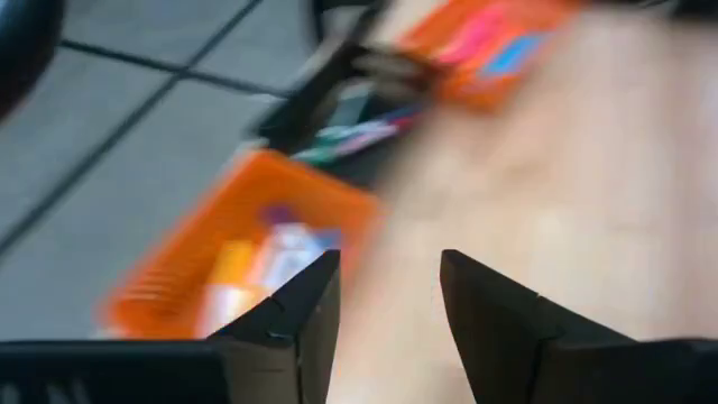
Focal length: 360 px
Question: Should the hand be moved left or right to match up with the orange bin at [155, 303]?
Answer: Left.

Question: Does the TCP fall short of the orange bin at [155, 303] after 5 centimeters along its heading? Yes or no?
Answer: Yes.

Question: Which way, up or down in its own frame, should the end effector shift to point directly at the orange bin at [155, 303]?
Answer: Down.

